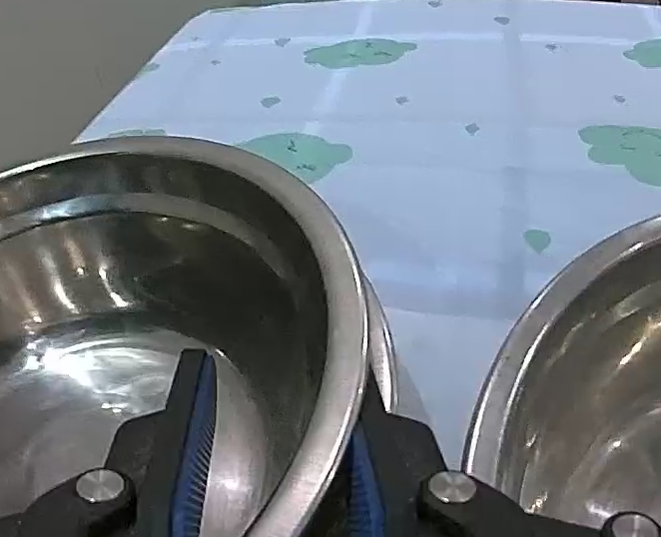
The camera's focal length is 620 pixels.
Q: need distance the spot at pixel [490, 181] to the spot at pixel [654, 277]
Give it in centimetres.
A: approx. 12 cm
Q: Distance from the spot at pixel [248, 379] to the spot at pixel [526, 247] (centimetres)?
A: approx. 13 cm
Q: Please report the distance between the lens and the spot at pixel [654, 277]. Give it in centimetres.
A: approx. 16 cm
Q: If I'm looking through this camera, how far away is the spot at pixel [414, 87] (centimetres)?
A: approx. 34 cm
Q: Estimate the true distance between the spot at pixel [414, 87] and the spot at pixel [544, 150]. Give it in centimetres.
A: approx. 9 cm
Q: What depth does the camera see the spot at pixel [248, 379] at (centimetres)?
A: approx. 18 cm
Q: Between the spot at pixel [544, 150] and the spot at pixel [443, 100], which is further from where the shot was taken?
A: the spot at pixel [443, 100]
